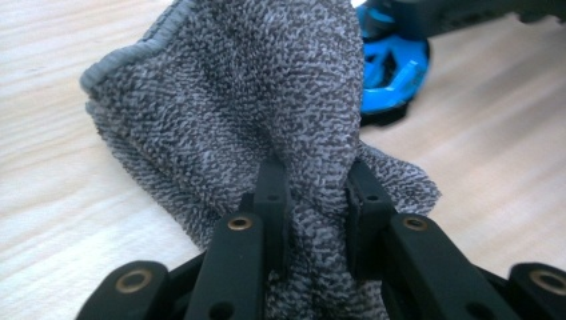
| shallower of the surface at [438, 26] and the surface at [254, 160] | surface at [254, 160] |
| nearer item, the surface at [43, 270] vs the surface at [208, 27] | surface at [208, 27] |
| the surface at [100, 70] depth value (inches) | 3.0 |
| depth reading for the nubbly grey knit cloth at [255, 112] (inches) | 3.5 |
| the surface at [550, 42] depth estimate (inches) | 6.9 |
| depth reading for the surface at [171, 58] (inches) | 3.3 |
